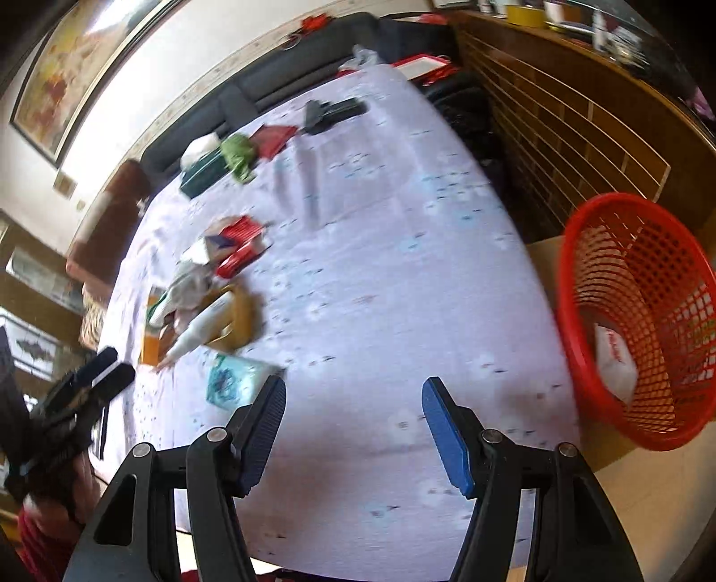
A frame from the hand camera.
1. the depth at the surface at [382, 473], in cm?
The surface at [382, 473] lies at roughly 17.7 centimeters from the camera.
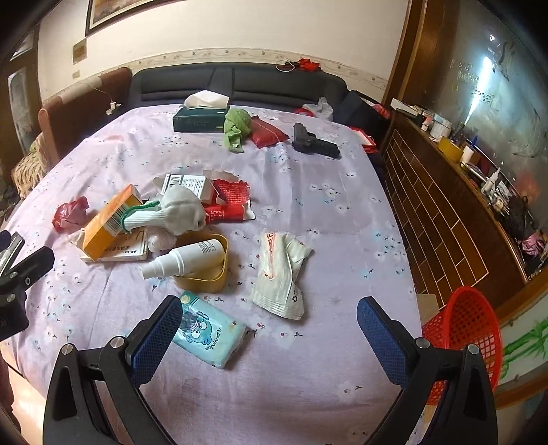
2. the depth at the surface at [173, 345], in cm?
The surface at [173, 345] lies at roughly 18.0 centimeters from the camera.
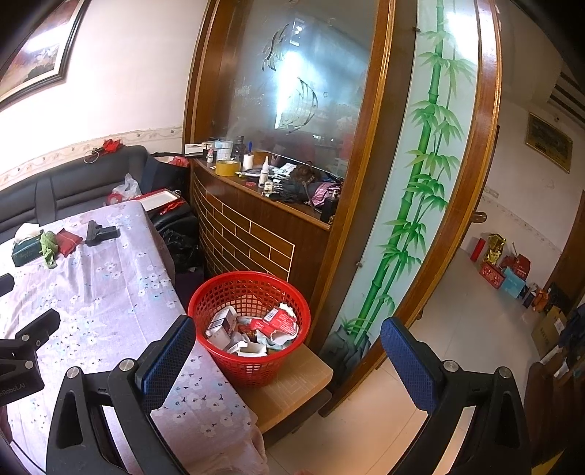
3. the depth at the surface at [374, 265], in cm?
The surface at [374, 265] lies at roughly 65.9 centimeters from the camera.
